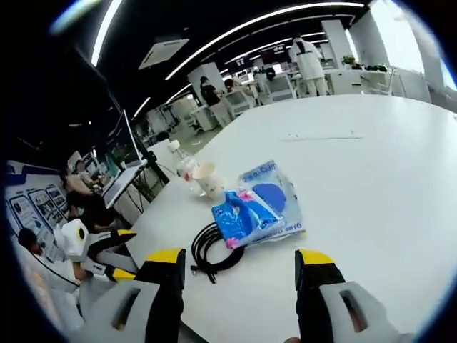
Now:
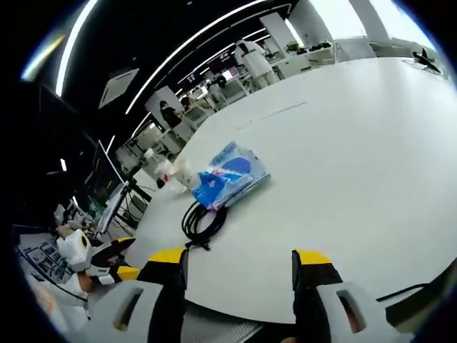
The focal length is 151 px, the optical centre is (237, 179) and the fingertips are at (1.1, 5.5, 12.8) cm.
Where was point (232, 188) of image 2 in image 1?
[259, 233]
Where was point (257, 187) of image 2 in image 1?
[287, 237]
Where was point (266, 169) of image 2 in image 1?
[303, 220]
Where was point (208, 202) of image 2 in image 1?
[228, 234]
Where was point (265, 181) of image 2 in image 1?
[298, 235]
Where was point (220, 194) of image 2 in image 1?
[243, 230]
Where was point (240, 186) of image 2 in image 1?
[269, 232]
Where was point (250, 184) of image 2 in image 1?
[281, 233]
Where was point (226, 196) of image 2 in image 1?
[249, 237]
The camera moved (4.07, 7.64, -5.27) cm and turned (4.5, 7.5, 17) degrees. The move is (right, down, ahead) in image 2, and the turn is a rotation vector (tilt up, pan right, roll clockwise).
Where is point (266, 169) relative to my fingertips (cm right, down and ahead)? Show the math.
In image 1: (303, 220)
Lens distortion: small
Without the rotation = (303, 220) rotated by (-4.5, -7.5, -17) degrees = (292, 213)
Disparity in y = 213 − 169 = 44 px
Pixels from centre = 213 − 179 = 34 px
Depth = (focal length × move down − pixels from centre × move ahead) ÷ disparity = (151 × 7.64 − 34 × (-5.27)) ÷ 44 = (1153.64 − (-179.18)) ÷ 44 = 1332.82 ÷ 44 = 30.3 cm
Right of the camera = (x − centre x) × depth ÷ focal length = (266 − 237) × 30.3 ÷ 151 = 5.8 cm
Down from the camera = (y − centre y) × depth ÷ focal length = (169 − 179) × 30.3 ÷ 151 = -2.0 cm
Offset = (right, down, depth) − fingertips = (5.8, -2.0, 30.3) − (1.1, 5.5, 12.8) = (4.7, -7.5, 17.5) cm
Between the fingers? no
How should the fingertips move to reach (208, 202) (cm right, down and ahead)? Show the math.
In image 1: (228, 234)
Lens distortion: small
Without the rotation = (228, 234) rotated by (-4.5, -7.5, -17) degrees = (227, 252)
Disparity in y = 252 − 202 = 50 px
Pixels from centre = 252 − 179 = 73 px
Depth = (focal length × move down − pixels from centre × move ahead) ÷ disparity = (151 × 7.64 − 73 × (-5.27)) ÷ 50 = (1153.64 − (-384.71)) ÷ 50 = 1538.35 ÷ 50 = 30.8 cm
Right of the camera ≈ -6.1 cm
Down from the camera ≈ 4.9 cm
Offset = (right, down, depth) − fingertips = (-6.1, 4.9, 30.8) − (1.1, 5.5, 12.8) = (-7.2, -0.6, 18.0) cm
Between the fingers? no
